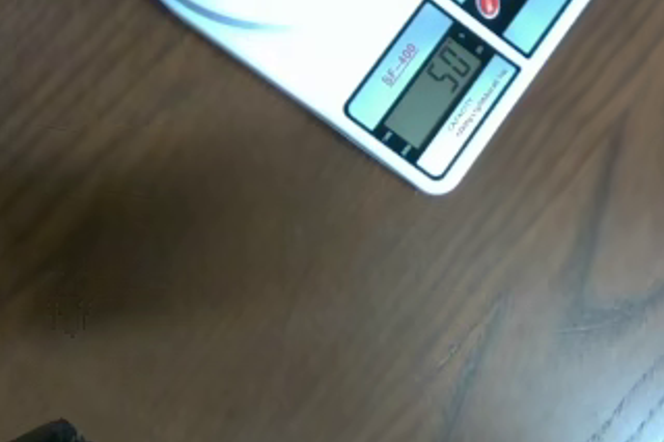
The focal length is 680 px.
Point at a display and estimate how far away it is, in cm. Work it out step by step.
Position in the image: (453, 65)
Endpoints: (401, 138), (466, 49)
Apparent size = √((466 - 401)² + (138 - 49)²) = 110 px
Actual size ≈ 5.2 cm
Depth = focal length × actual size / apparent size = 680 × 5.2 / 110 = 32.1 cm
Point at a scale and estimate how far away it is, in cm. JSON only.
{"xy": [403, 38], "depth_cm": 31.0}
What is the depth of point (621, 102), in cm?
33.3
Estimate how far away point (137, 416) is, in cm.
30.6
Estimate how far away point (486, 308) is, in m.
0.318
